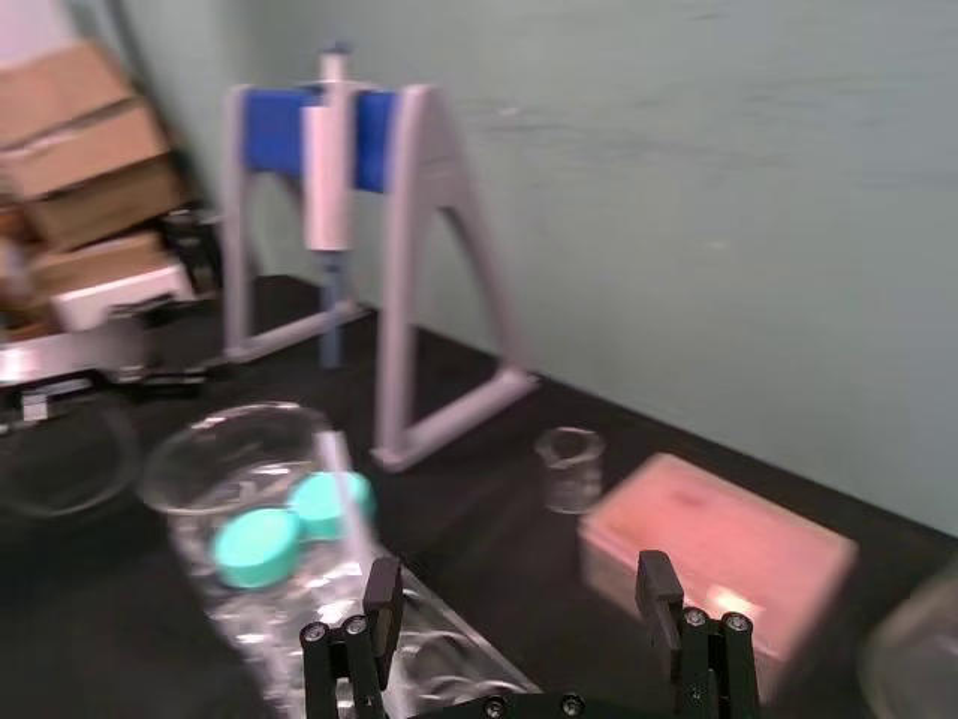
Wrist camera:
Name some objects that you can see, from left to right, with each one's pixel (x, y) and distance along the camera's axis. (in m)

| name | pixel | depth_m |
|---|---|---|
| cardboard box | [50, 92] | 1.469 |
| cardboard box | [51, 274] | 1.540 |
| cardboard box | [63, 159] | 1.489 |
| cardboard box | [99, 207] | 1.600 |
| clear plastic container | [228, 486] | 0.354 |
| turquoise cap | [258, 548] | 0.246 |
| turquoise cap | [315, 501] | 0.269 |
| pipette stand | [407, 147] | 0.385 |
| small glass beaker | [571, 457] | 0.424 |
| pink box | [731, 548] | 0.316 |
| clear plastic container | [910, 662] | 0.292 |

